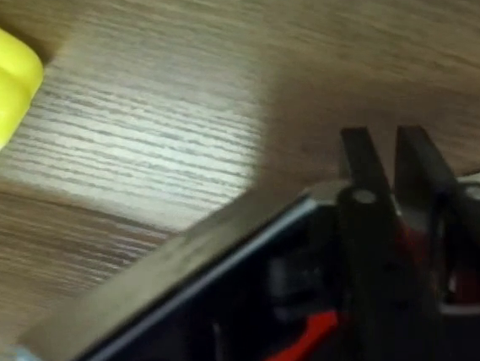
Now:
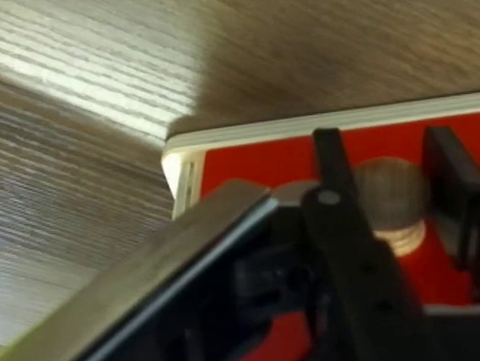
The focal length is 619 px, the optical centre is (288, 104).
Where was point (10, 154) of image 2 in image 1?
[79, 266]
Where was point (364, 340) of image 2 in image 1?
on the gripper
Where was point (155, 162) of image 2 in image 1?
hidden
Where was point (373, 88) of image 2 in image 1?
hidden
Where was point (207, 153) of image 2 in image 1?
hidden
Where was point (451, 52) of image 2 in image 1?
out of view
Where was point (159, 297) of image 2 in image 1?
on the gripper
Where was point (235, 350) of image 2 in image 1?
on the gripper
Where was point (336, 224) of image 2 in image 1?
on the gripper
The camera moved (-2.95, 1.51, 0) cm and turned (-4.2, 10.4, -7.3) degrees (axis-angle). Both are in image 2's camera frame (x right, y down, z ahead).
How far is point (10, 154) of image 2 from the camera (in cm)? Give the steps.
Same point in image 1: (79, 266)
Lens distortion: small
Without the rotation = (79, 266) rotated by (4.2, -10.4, 7.3) degrees = (-69, 193)
Parallax in x = -69 - 10 = -79 px
Pixels from centre = -69 - 288 = -357 px
Depth = (focal length * move right - pixels from centre * move ahead) / parallax = (619 * (-2.95) - (-357) * 0) / (-79) = (-1826.05 - 0) / (-79) = -1826.05 / (-79) = 23.1 cm
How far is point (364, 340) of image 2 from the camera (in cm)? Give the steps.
Same point in image 1: it moves with the camera, so can't triangulate
Estimated depth: about 8.0 cm
